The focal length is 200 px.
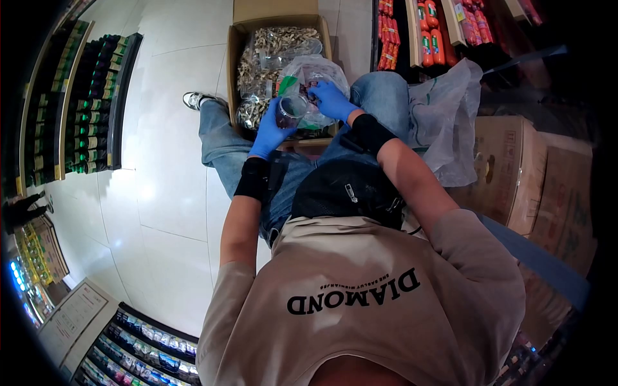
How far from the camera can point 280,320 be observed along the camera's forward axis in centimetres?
22.2

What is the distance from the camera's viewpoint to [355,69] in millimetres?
913

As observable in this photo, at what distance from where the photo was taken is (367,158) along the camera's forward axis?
45.8 cm

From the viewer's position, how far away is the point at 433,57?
19.65 inches

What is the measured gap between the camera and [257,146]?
49.9cm

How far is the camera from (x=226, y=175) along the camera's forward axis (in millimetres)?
545

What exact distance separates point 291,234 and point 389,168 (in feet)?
0.804

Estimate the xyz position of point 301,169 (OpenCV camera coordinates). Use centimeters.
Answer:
(-0.2, -6.1, 50.4)

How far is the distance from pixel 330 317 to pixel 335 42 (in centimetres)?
120.2

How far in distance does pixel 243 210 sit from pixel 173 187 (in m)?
0.929

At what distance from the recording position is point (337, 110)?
468 millimetres

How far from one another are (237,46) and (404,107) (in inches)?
26.41

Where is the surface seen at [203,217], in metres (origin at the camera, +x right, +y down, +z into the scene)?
(-0.596, 0.148, 1.080)

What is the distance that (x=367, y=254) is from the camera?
0.291 meters

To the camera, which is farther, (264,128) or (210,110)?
(210,110)

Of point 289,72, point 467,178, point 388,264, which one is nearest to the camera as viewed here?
point 388,264

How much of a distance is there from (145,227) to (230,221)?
1205 millimetres

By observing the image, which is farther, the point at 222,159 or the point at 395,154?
the point at 222,159

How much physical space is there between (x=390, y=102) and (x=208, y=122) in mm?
654

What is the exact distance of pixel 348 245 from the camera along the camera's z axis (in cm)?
32.6

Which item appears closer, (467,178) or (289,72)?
(467,178)

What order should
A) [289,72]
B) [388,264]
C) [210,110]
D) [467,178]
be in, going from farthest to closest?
[210,110] > [289,72] > [467,178] > [388,264]

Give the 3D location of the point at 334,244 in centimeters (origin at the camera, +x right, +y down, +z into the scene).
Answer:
(5.6, 8.9, 33.9)
